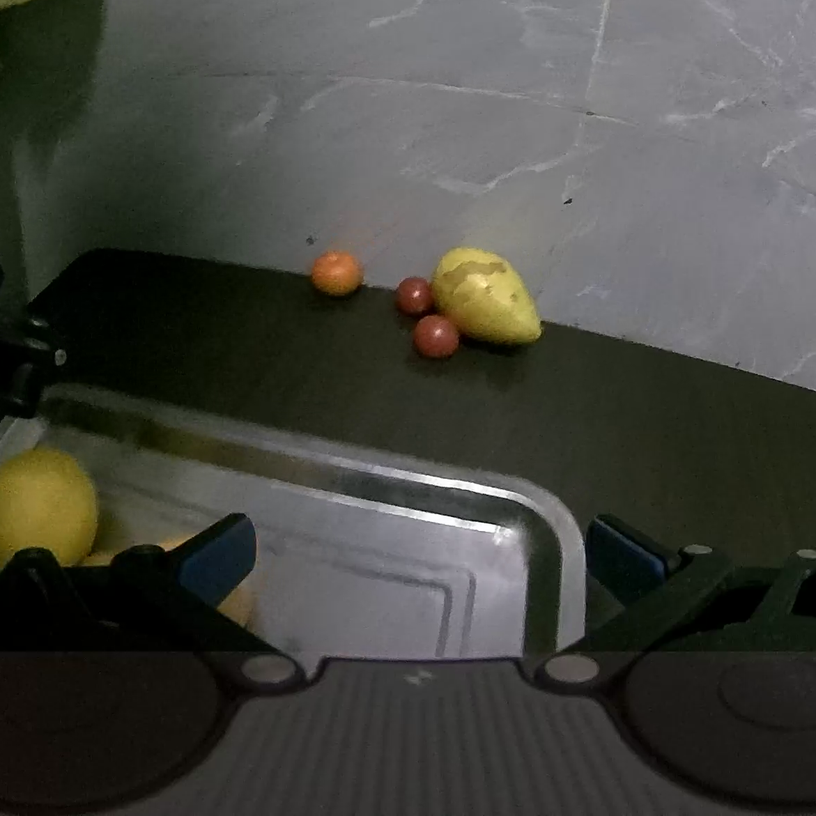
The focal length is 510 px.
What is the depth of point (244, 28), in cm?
22.6
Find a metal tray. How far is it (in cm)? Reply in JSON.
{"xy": [545, 510], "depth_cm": 20.8}
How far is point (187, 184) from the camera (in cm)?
30.8
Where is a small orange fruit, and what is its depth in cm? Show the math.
Location: (336, 273)
Endpoints: (310, 274), (363, 274)
Span in pixels = 363 - 310 = 53 px
Actual span ~ 3.4 cm
Distance = focal length * actual span / span in pixels = 510 * 3.4 / 53 = 32.7 cm
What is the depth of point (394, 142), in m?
0.27
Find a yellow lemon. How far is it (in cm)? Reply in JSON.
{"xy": [37, 512], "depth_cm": 14.5}
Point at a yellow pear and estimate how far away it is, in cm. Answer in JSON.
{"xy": [482, 304], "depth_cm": 27.1}
